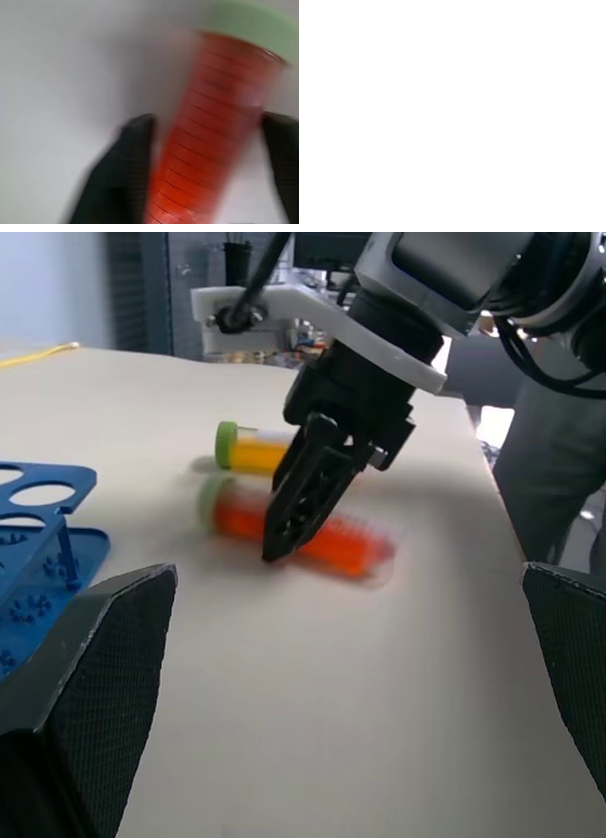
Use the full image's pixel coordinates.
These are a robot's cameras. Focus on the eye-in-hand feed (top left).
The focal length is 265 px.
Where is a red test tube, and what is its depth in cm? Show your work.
Pixel: (220, 134)
Edges: (178, 106), (253, 131)
Size in the image = √((253 - 178)² + (131 - 106)²) = 79 px
Actual size ≈ 3.0 cm
Depth = focal length · actual size / size in the image = 265 · 3.0 / 79 = 10.1 cm
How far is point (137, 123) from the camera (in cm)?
9.8
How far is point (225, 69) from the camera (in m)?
0.09
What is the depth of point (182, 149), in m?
0.10
